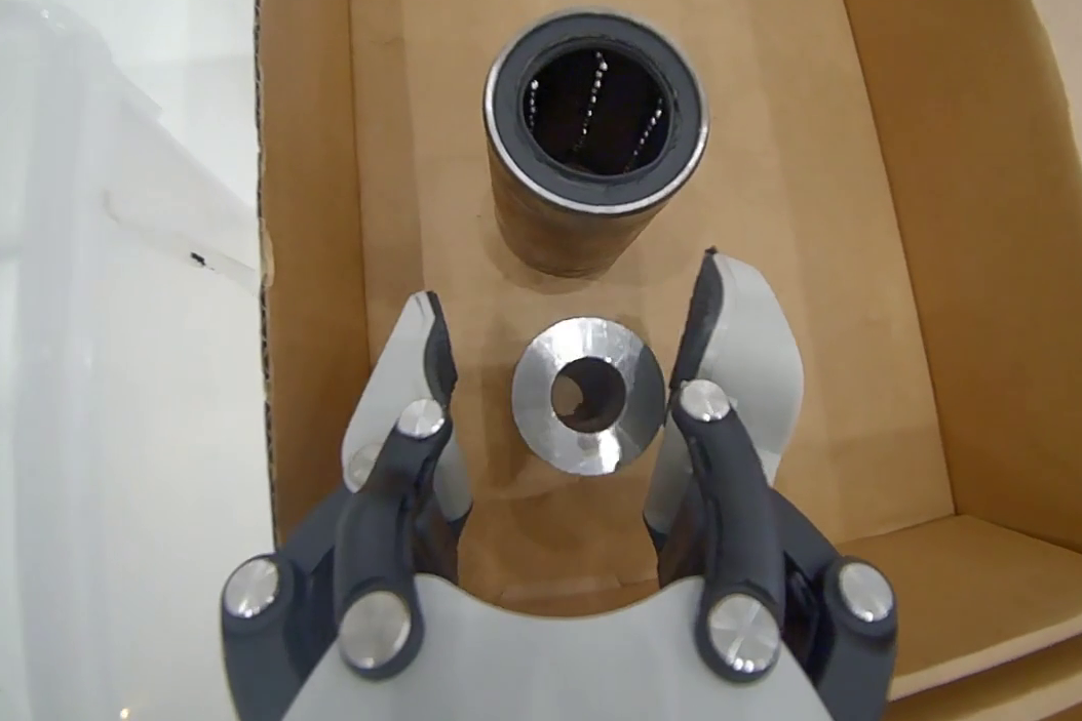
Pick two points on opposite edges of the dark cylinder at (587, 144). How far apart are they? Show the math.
Real size ≈ 4.9 cm
Edge pixels: (495, 61), (659, 209)
Apparent size = √((659 − 495)² + (209 − 61)²) = 221 px
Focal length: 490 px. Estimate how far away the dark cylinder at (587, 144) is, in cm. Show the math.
Distance from the camera = focal length × real size / apparent size = 490 × 4.9 / 221 = 10.9 cm
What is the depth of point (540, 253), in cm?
14.5
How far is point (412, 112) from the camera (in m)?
0.17
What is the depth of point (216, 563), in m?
0.15
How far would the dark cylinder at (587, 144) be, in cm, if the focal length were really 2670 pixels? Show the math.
Distance from the camera = focal length × real size / apparent size = 2670 × 4.9 / 221 = 59.2 cm
